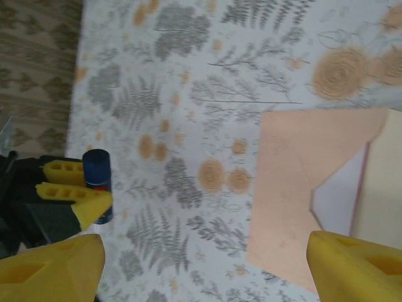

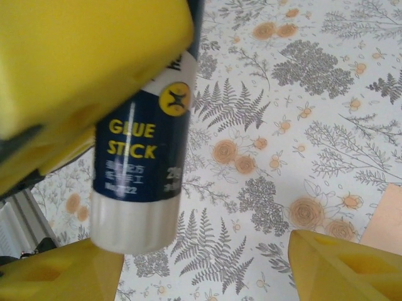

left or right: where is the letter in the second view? Left
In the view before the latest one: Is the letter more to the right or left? Right
